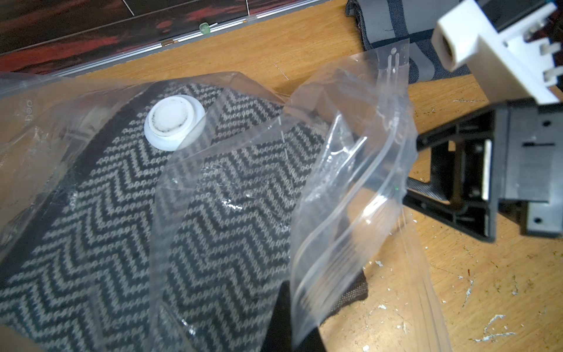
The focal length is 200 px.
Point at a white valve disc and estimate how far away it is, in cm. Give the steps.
Pixel: (173, 121)
Endpoints: (174, 95), (174, 150)
Size in the image = 150 − 95 = 55 px
Actual size ≈ 4.9 cm
Depth = focal length × actual size ÷ size in the image = 200 × 4.9 ÷ 55 = 17.8 cm
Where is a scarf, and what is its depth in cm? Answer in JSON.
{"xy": [213, 213], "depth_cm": 14.9}
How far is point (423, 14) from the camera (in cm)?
37.8
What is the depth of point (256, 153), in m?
0.161
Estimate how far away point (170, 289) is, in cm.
13.2
